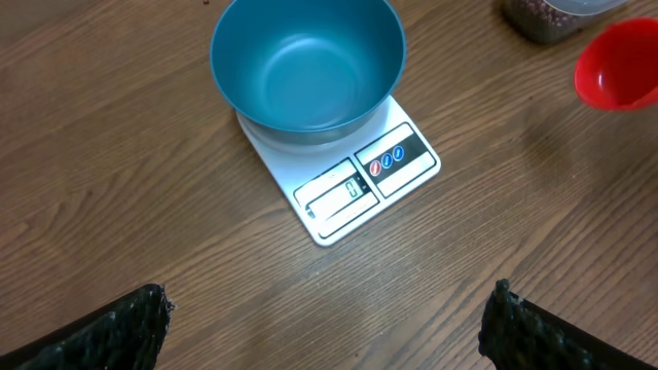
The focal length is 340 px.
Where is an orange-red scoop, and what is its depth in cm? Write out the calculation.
Pixel: (617, 66)
Edge pixels: (615, 23), (615, 109)
Span in pixels = 109 − 23 = 86 px
Real span ≈ 6.4 cm
Depth = focal length × real span ÷ span in pixels = 340 × 6.4 ÷ 86 = 25.3 cm
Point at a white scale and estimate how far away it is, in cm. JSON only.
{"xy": [360, 185], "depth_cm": 33.0}
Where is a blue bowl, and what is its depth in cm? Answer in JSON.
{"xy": [309, 62], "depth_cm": 34.7}
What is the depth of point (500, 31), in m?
0.409
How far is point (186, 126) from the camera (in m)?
0.375
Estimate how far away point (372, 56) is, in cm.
33.3
